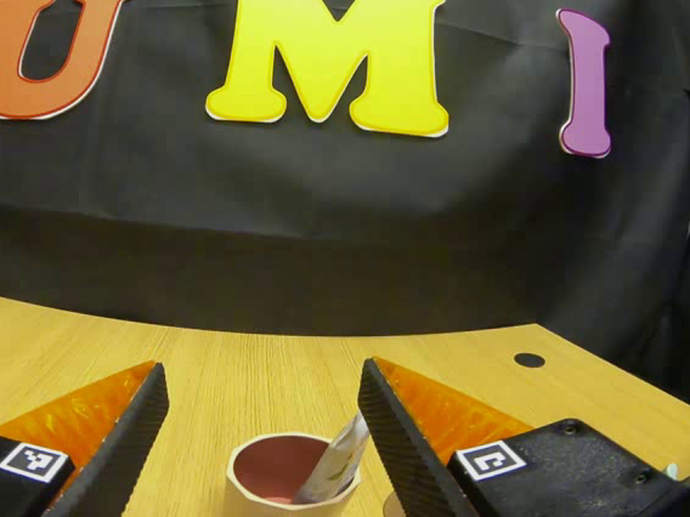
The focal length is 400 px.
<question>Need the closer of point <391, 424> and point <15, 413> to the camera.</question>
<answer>point <391, 424></answer>
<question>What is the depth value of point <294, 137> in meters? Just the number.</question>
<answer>0.457</answer>
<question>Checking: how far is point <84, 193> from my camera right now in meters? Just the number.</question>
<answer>0.422</answer>
